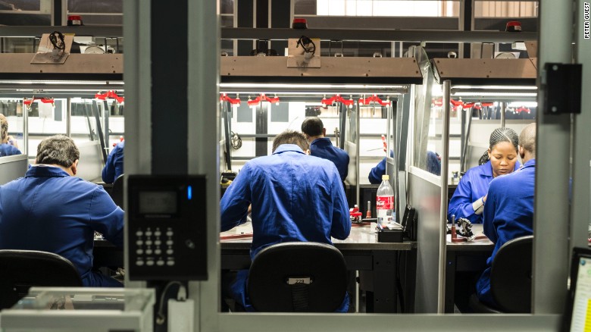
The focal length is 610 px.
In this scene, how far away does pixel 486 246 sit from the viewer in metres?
3.04

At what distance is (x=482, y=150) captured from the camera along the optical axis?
7.12 m

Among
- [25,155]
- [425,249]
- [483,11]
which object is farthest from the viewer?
[483,11]

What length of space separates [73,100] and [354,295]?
3.79 meters

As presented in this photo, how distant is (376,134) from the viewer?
6.90 metres

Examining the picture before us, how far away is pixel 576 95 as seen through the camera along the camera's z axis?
4.30 ft

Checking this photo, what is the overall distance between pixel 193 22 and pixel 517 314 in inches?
37.3

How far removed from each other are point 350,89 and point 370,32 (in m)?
0.43

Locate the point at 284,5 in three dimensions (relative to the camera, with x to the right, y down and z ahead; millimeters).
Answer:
(-114, -1658, 6309)

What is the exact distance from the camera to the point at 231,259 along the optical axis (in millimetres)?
3113

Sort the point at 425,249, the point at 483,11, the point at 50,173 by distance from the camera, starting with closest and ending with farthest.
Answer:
1. the point at 50,173
2. the point at 425,249
3. the point at 483,11

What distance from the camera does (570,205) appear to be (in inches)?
52.2

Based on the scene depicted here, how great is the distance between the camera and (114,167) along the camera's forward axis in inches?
220

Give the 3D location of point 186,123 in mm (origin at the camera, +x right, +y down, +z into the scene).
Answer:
(-232, -89, 1290)

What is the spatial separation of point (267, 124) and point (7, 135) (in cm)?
260

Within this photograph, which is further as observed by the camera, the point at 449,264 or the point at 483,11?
the point at 483,11

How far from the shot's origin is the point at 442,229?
2893mm

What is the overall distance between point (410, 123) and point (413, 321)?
2452 millimetres

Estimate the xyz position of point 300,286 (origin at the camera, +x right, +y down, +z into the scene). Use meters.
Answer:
(0.02, 0.49, 2.47)

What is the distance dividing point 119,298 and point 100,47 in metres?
2.74

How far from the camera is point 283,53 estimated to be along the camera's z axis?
21.0ft

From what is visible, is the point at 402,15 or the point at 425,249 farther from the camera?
the point at 402,15

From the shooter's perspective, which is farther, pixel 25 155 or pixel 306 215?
pixel 25 155
